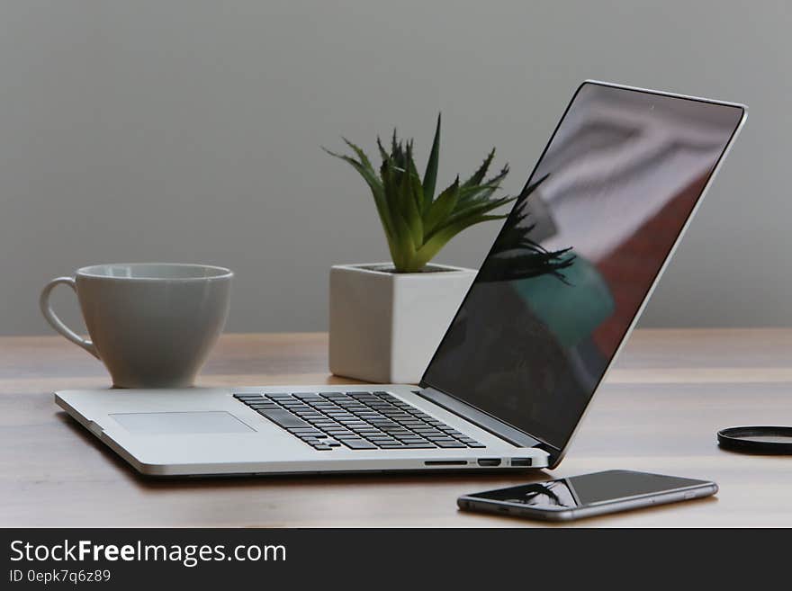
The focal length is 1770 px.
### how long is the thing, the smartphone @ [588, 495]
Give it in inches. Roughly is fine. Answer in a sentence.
Physically, the smartphone @ [588, 495] is about 5 inches in length.

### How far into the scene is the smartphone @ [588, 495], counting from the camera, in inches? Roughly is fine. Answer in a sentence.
In camera coordinates, the smartphone @ [588, 495] has a depth of 34 inches.

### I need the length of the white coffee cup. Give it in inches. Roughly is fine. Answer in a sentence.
Tip to tip, the white coffee cup measures about 5 inches.

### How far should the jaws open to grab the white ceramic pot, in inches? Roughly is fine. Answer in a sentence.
To grasp the white ceramic pot, the gripper must open about 3 inches.

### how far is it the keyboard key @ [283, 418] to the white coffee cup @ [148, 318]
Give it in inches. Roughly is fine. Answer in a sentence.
Taking depth into account, the keyboard key @ [283, 418] and the white coffee cup @ [148, 318] are 6 inches apart.

